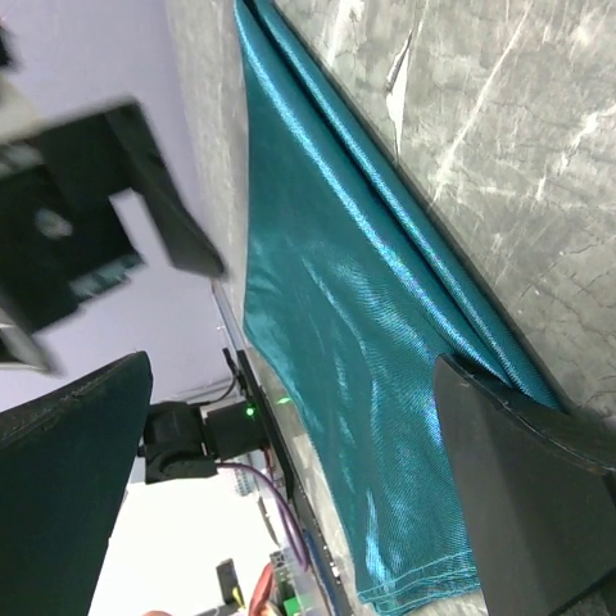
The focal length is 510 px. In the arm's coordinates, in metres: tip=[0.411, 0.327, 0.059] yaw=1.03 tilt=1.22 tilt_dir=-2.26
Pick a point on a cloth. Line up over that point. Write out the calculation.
Cloth: pixel (359, 295)
Spot straight below the gripper: (416, 332)
Error right in the image: about -0.039 m
Error up in the image: about -0.015 m (measured in the arm's xy plane; from this camera angle, the point appears above the landing spot)
Image right, in the arm's axes = (cos(yaw), sin(yaw)) = (cos(1.03), sin(1.03)) = (0.515, 0.857)
Image up, in the arm's axes = (-sin(yaw), cos(yaw)) = (-0.857, 0.515)
Move = error right * image right + error up * image up = -0.039 * (0.515, 0.857) + (-0.015) * (-0.857, 0.515) = (-0.007, -0.041) m
New position = tip + move = (0.411, 0.327) + (-0.007, -0.041) = (0.404, 0.286) m
Length of the move = sqrt((-0.007)^2 + (-0.041)^2) = 0.042 m
Lined up to begin with (within 0.02 m)? 0.042 >= 0.02, so no
